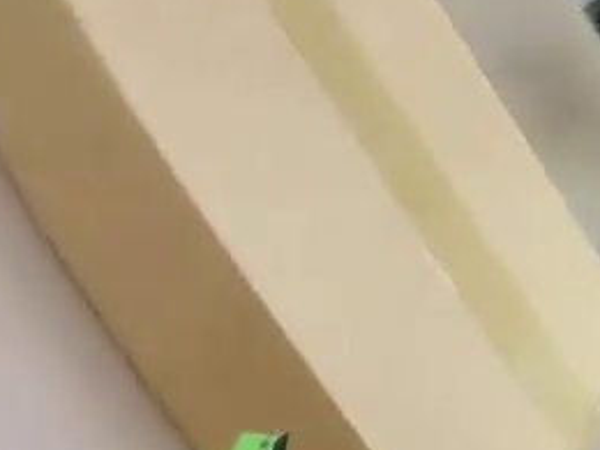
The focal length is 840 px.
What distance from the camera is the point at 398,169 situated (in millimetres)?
409

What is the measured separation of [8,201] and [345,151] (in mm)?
162

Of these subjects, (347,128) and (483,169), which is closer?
(347,128)

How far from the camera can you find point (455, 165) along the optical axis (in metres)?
0.444

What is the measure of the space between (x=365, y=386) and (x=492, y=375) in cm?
8.4

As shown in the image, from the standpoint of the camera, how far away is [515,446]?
1.233 feet

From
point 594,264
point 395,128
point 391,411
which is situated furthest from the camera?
point 594,264

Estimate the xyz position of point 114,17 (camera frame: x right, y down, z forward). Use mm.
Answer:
(-75, -81, 319)

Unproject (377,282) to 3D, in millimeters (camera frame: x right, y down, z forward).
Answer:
(34, 25, 368)

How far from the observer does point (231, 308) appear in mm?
332

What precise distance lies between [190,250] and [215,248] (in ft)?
0.047

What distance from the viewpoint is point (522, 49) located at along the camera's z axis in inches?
30.89

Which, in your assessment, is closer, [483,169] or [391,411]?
[391,411]

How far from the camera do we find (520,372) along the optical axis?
15.96 inches

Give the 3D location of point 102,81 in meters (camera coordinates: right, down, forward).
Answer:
(-0.078, -0.055, 0.318)

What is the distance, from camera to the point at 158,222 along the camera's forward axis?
0.334 metres

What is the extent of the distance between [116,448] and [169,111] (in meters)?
0.155

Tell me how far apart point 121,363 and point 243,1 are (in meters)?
0.177

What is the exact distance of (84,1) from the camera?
312 millimetres

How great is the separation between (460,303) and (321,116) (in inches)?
4.45

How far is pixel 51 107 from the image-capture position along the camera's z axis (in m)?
0.345

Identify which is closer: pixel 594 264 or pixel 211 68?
pixel 211 68

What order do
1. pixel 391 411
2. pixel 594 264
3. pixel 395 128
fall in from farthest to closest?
pixel 594 264 → pixel 395 128 → pixel 391 411
